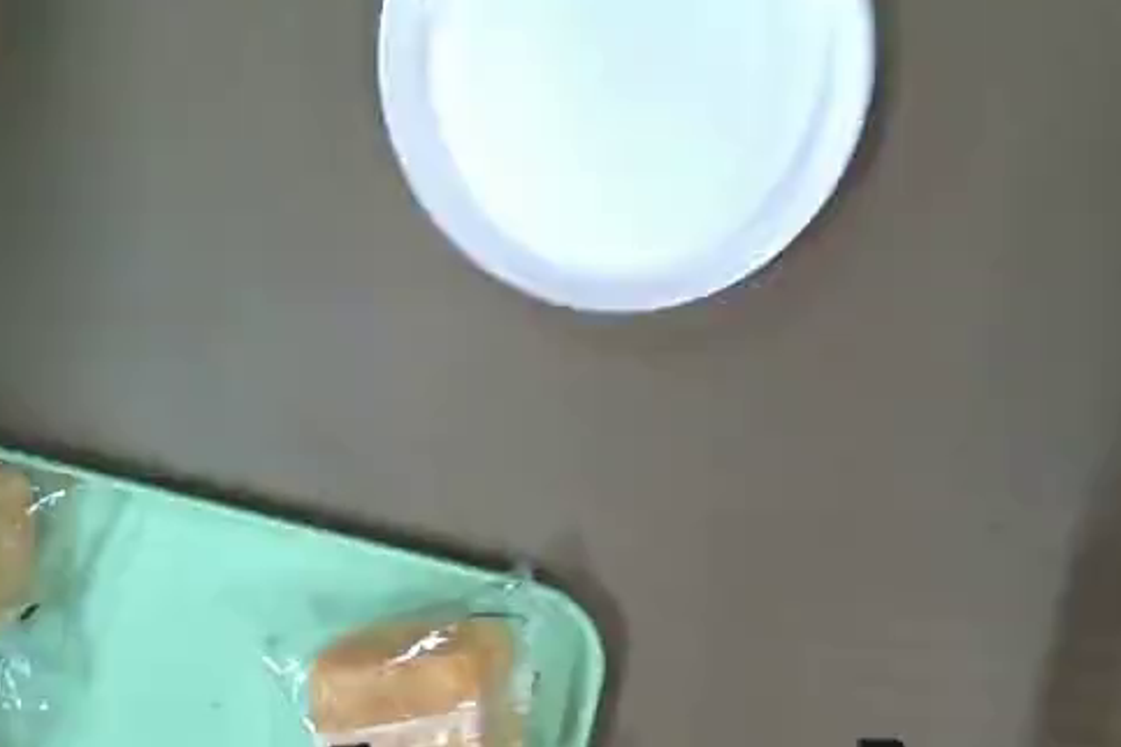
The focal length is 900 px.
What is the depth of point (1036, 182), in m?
0.348
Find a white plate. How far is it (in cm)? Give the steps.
Location: (627, 66)
Edges: (381, 95), (869, 95)
Apparent size = 869 − 381 = 488 px
Real size ≈ 18.6 cm
Depth = focal length × real size ÷ apparent size = 900 × 18.6 ÷ 488 = 34.3 cm
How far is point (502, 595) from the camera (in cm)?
38.3
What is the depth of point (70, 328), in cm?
38.1
